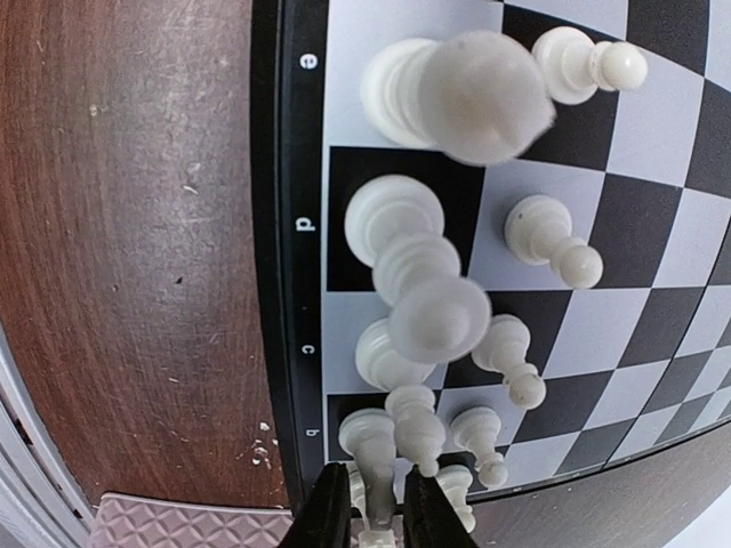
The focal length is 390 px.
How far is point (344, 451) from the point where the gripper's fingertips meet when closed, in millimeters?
21

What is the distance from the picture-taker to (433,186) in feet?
0.247

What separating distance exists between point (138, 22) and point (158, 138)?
0.029 m

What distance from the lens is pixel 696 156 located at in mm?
77

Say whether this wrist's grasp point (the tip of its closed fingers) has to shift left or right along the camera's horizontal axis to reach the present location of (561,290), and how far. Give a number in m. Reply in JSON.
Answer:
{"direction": "right", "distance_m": 0.047}

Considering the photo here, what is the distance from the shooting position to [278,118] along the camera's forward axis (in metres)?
0.066

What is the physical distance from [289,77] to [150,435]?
0.136m

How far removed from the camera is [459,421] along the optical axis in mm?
107

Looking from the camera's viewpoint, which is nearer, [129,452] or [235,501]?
[129,452]

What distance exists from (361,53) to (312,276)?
0.151 feet

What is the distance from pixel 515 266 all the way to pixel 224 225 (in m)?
0.071

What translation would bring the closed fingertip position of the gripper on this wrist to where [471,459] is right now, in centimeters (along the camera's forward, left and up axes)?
(2.9, -3.3, -1.1)

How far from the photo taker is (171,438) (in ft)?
0.410

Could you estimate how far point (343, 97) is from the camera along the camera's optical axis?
0.066 m

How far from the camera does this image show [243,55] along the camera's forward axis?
0.239 ft

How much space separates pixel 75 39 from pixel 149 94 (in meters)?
0.027

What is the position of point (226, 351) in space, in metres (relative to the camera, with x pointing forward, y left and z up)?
(0.108, 0.043, -0.024)

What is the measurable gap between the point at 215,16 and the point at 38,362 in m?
0.131

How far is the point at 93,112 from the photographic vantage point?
7.3 centimetres

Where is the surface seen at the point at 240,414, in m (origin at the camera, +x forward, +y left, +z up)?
(0.121, 0.045, -0.049)

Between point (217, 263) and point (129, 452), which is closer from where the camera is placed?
point (217, 263)

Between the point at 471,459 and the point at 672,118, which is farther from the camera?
the point at 471,459

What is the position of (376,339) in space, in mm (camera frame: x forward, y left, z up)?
(85, -1, -15)

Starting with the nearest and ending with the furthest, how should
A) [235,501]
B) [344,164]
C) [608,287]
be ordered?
1. [344,164]
2. [608,287]
3. [235,501]

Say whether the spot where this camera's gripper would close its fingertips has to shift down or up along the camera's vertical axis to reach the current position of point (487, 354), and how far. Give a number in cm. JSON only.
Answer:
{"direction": "up", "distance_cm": 3.4}

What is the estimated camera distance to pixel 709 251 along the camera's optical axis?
0.093 metres

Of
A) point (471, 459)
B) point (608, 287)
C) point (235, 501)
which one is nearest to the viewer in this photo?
point (608, 287)
